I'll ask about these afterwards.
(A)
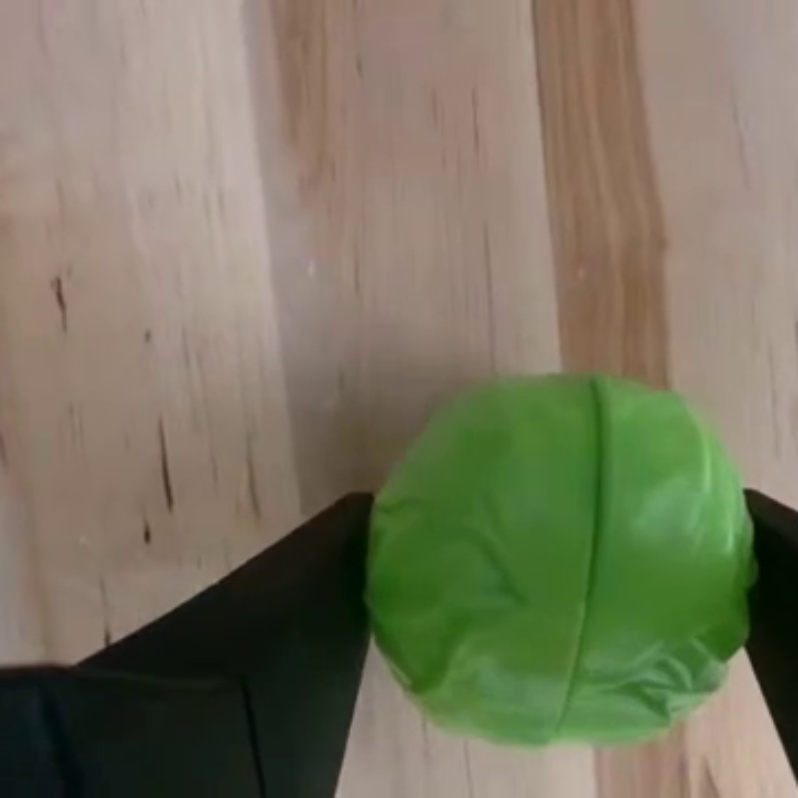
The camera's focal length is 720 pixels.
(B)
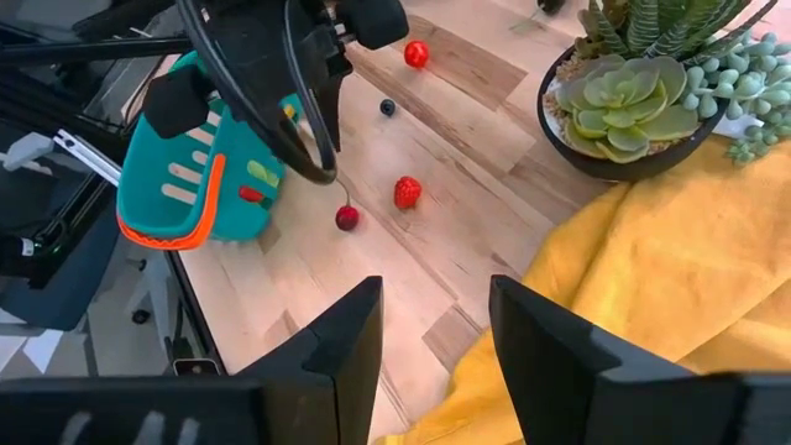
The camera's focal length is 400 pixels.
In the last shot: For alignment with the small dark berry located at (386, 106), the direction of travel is left.
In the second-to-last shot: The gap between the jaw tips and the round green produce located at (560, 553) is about 2.7 centimeters.
